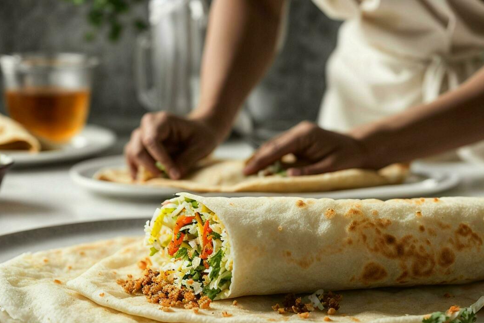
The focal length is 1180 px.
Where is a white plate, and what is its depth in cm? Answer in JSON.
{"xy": [159, 192], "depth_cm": 83.4}
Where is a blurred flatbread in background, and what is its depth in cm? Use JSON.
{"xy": [268, 183], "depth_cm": 82.6}
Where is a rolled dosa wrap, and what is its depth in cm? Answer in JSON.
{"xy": [368, 240], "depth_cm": 61.3}
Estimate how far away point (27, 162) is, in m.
1.002
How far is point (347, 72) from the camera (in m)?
1.089
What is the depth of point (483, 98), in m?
0.818
